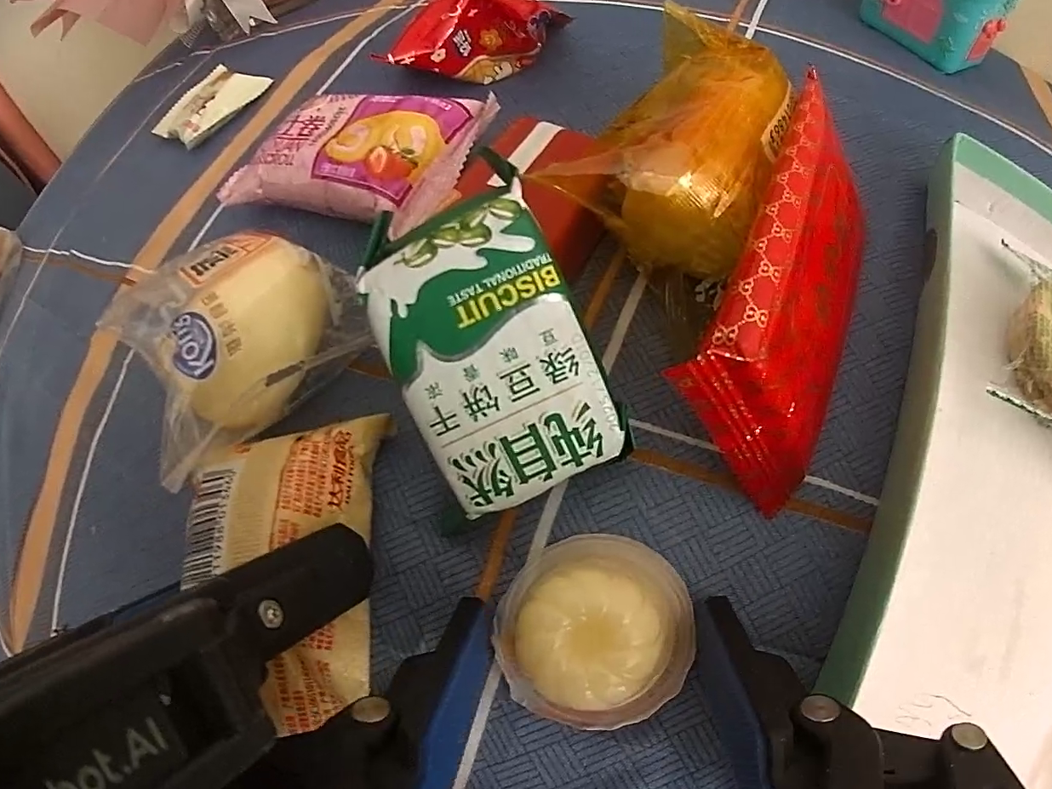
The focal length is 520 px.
* **object width the green-edged cracker packet at column 477, row 331 (mm):** 40
